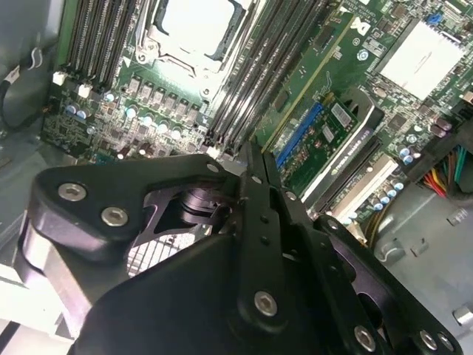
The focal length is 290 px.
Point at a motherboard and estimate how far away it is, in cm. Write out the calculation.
Pixel: (130, 58)
Edges: (46, 112), (454, 112)
Apparent size = 454 - 46 = 408 px
True size: about 34.8 cm
Distance from the camera = focal length * true size / apparent size = 290 * 34.8 / 408 = 24.7 cm
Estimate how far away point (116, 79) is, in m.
0.240
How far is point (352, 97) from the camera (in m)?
0.203
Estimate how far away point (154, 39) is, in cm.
21.6
